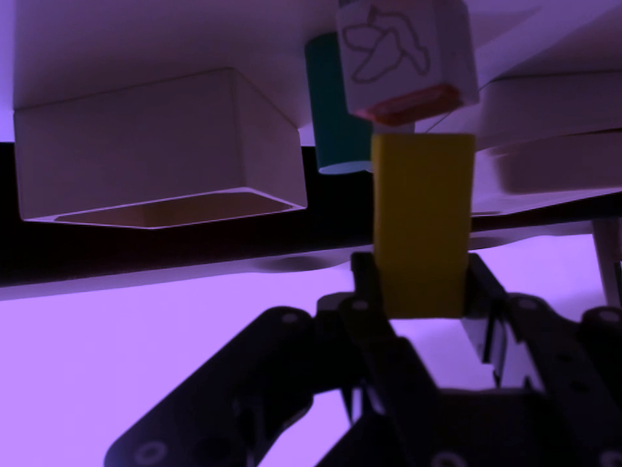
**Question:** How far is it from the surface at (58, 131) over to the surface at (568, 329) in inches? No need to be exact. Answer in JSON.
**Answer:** {"estimate_in": 10}

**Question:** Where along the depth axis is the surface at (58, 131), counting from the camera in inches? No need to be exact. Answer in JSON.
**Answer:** {"estimate_in": 10}

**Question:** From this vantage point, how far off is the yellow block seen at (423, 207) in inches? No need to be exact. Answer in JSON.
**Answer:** {"estimate_in": 6}

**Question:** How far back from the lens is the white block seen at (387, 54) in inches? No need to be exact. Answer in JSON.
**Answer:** {"estimate_in": 5}

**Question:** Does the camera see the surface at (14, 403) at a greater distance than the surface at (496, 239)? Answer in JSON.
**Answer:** {"estimate": false}

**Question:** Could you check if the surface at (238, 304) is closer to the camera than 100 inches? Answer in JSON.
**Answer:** {"estimate": true}

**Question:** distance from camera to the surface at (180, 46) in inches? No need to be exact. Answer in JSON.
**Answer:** {"estimate_in": 9}

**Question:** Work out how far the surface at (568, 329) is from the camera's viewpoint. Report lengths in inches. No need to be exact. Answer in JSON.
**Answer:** {"estimate_in": 5}

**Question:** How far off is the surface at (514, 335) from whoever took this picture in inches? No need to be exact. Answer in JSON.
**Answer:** {"estimate_in": 4}

